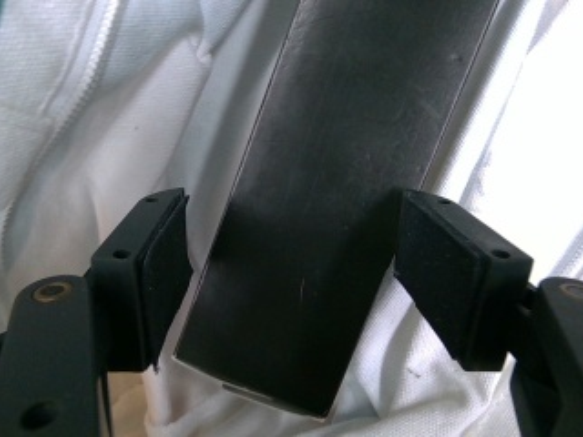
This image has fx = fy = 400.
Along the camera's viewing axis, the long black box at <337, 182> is 4 inches out.
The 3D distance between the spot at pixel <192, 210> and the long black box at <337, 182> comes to 3 inches.
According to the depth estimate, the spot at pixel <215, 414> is 6 inches from the camera.
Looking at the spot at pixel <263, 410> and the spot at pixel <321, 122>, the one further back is the spot at pixel <263, 410>.
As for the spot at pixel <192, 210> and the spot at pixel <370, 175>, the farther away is the spot at pixel <192, 210>.
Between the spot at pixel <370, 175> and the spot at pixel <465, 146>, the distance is 3 inches.
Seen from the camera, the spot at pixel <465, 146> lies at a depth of 6 inches.
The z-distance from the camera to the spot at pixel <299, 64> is 4 inches.
